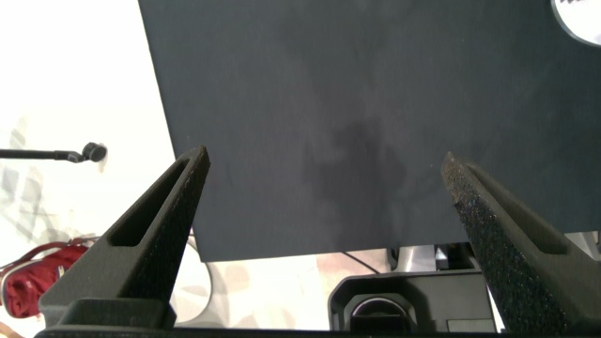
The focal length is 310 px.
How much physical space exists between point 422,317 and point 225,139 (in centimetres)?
39.6

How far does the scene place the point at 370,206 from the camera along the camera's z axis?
1.375ft

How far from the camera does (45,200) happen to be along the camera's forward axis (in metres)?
1.36

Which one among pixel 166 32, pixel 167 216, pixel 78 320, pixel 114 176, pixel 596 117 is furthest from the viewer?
pixel 114 176

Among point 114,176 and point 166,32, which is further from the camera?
point 114,176

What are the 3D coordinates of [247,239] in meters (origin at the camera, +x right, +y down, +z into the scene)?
(-0.079, 0.107, 0.457)

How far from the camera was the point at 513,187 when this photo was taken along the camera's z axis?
384 mm

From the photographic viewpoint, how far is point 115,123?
1210mm

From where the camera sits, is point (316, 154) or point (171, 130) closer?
point (316, 154)

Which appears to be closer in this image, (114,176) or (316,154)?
(316,154)

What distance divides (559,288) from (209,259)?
466 millimetres

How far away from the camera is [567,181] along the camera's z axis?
0.37 metres

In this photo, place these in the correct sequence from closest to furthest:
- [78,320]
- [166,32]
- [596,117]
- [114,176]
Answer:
[78,320], [596,117], [166,32], [114,176]

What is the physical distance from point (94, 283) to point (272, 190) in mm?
370

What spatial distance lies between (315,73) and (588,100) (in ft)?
1.06

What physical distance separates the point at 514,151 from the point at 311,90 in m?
0.27

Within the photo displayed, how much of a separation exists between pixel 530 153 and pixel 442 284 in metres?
0.22

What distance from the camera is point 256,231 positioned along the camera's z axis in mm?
453

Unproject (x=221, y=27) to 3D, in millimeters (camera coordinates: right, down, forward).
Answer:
(-108, -192, 413)

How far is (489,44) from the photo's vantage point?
364mm

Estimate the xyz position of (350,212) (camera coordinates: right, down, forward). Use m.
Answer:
(0.070, 0.061, 0.425)

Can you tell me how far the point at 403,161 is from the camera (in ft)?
1.32

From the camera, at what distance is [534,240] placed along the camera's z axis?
0.09m
